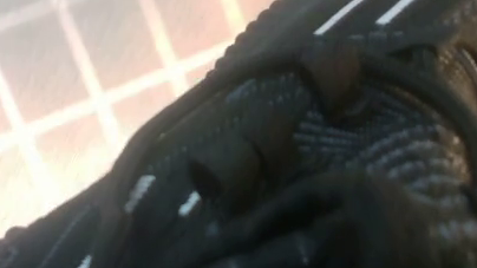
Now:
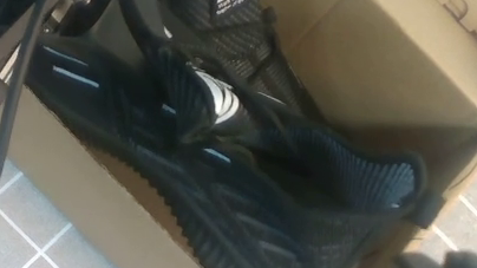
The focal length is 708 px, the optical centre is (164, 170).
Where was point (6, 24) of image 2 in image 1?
out of view
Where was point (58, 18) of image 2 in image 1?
out of view
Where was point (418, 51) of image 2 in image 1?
out of view
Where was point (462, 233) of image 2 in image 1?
out of view
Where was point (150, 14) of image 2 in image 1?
out of view
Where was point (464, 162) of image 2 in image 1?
out of view
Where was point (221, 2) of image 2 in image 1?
out of view
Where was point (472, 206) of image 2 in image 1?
out of view
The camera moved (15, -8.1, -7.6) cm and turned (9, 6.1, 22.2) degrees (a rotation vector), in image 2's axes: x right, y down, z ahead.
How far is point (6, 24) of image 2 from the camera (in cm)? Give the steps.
In image 1: out of view, so can't triangulate
Depth ~ 27.1 cm
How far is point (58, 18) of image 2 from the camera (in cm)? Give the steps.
In image 1: out of view, so can't triangulate
Depth ~ 30.0 cm
